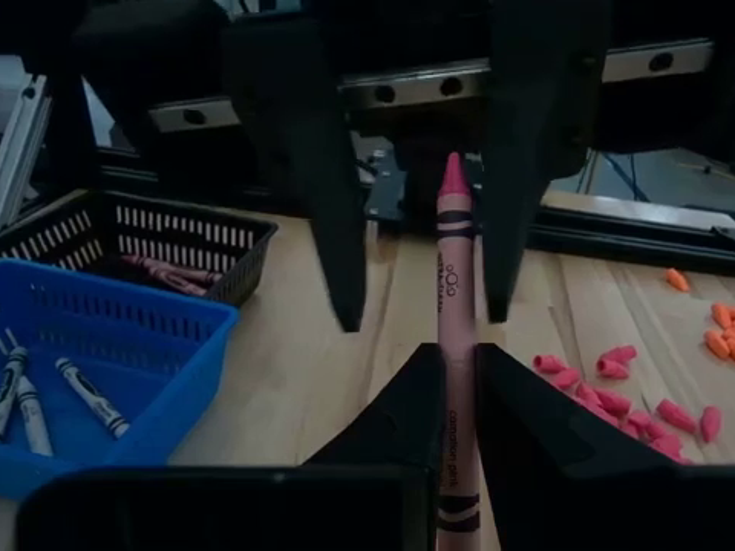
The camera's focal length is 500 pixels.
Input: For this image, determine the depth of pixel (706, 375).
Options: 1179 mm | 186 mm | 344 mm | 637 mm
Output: 344 mm
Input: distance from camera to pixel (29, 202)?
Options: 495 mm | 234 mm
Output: 495 mm
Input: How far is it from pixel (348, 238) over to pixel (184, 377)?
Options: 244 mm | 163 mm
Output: 163 mm
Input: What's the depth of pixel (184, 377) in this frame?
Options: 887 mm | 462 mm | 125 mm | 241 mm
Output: 241 mm
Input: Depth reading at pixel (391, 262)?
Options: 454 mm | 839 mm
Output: 454 mm
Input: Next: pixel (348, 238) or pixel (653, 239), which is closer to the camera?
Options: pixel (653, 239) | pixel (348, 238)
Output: pixel (348, 238)
